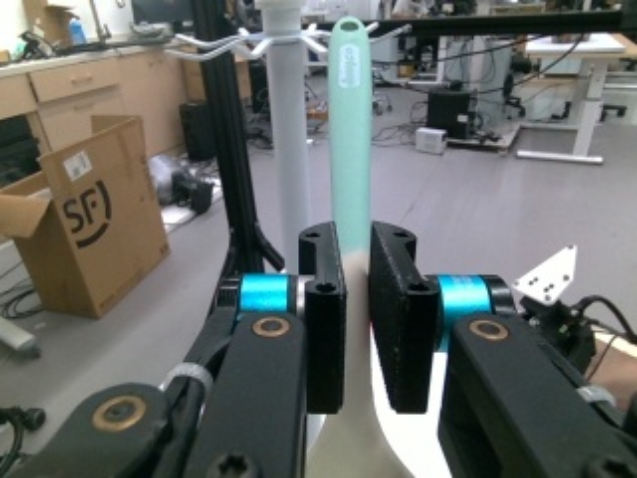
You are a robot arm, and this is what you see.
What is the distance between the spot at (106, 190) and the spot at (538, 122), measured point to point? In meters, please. About 3.42 m.
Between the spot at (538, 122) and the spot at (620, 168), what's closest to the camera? The spot at (620, 168).
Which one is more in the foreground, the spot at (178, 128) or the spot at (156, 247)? The spot at (156, 247).
